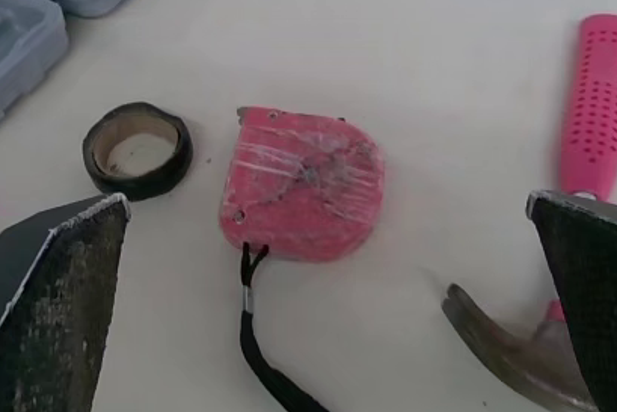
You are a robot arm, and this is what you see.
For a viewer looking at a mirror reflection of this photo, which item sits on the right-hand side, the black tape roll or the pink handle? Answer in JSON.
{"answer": "the black tape roll"}
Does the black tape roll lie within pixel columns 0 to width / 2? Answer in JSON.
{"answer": "yes"}
